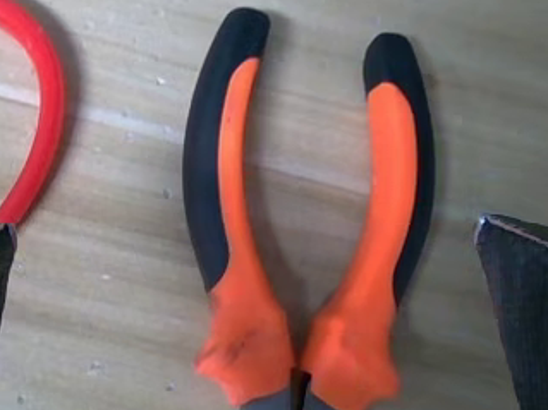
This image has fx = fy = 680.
Operator: How far back from the lens is the point at (69,373)? Report lengths in centimetres.
Robot: 15.3 cm
Operator: For this photo, is the point at (67,86) or the point at (335,364) closer to the camera?
Robot: The point at (335,364)
Operator: Which object, the point at (342,72) or the point at (354,364), has more distance to the camera?
Robot: The point at (342,72)
